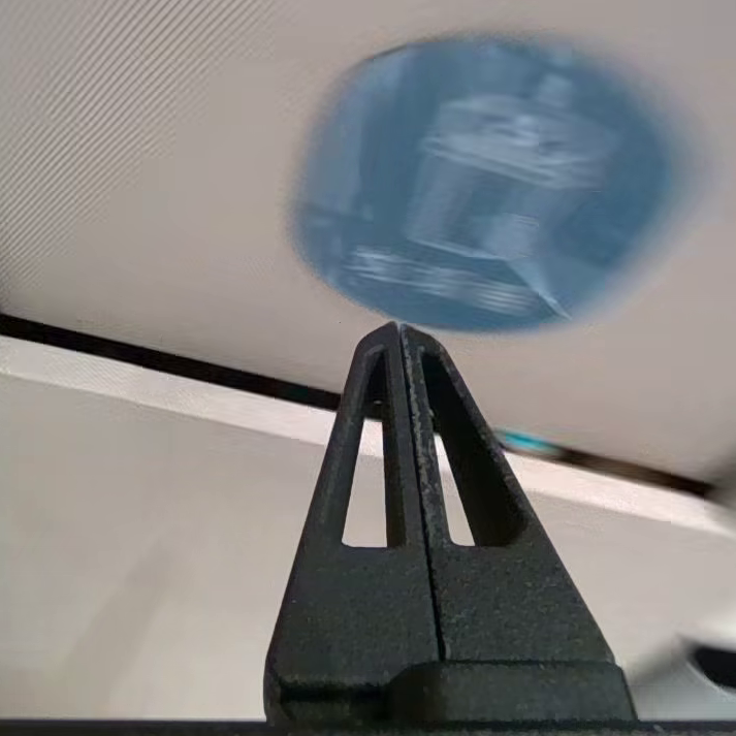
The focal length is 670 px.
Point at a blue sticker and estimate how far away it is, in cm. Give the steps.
Location: (485, 190)
Endpoints: (305, 164), (662, 206)
Size in pixels = √((662 - 305)² + (206 - 164)²) = 359 px
Actual size ≈ 9.3 cm
Distance from the camera = focal length × actual size / size in pixels = 670 × 9.3 / 359 = 17.4 cm
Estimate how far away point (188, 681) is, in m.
0.44
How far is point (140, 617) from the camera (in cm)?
35.8
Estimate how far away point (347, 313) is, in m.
0.21
